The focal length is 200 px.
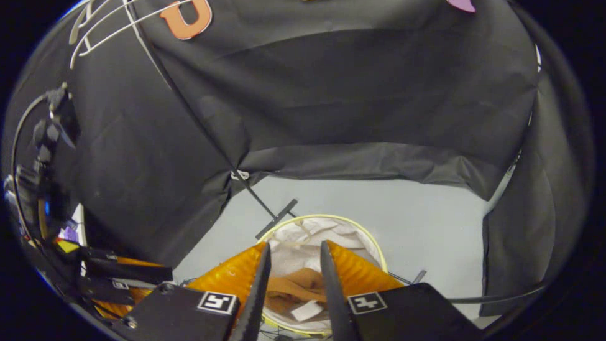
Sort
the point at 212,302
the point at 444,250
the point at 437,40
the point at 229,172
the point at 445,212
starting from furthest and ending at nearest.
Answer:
1. the point at 229,172
2. the point at 445,212
3. the point at 444,250
4. the point at 437,40
5. the point at 212,302

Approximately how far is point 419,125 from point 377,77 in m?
0.337

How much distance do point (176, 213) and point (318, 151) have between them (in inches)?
40.78

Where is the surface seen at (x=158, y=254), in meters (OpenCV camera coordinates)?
(-1.066, 0.724, 1.071)

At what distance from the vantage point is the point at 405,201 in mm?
974

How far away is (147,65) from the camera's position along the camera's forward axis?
50.9 cm

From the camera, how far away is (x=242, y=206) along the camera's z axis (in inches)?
47.51

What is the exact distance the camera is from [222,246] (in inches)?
42.94

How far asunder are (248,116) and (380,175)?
2.674ft

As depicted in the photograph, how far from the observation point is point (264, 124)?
967 mm

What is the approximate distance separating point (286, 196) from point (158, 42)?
1.252 m

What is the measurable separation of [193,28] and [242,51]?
277 mm

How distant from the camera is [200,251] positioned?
1.133m

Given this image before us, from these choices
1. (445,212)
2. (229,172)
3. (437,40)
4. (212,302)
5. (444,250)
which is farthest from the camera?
(229,172)

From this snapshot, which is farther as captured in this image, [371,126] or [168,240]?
[168,240]

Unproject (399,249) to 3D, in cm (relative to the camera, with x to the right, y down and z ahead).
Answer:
(47.1, 43.6, 81.6)

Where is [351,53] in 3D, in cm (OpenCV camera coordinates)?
(17.1, -45.4, 56.5)

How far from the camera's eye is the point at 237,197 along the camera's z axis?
1261 mm

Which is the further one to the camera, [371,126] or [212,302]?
[371,126]

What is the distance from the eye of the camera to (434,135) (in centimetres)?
80.5

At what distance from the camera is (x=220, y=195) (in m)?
1.174

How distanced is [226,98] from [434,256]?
1308mm

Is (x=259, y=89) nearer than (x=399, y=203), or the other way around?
(x=259, y=89)
